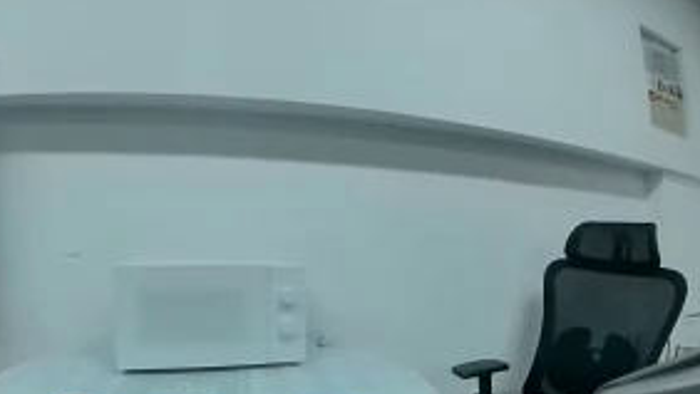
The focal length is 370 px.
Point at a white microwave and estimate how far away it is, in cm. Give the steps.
Position in the image: (175, 315)
Opposite edges: (115, 317), (306, 317)
Span in pixels = 306 - 115 = 191 px
Actual span ≈ 44.5 cm
Depth = focal length × actual span / span in pixels = 370 × 44.5 / 191 = 86.2 cm
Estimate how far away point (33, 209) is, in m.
1.08
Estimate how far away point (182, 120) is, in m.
1.18
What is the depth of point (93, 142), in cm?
111.9
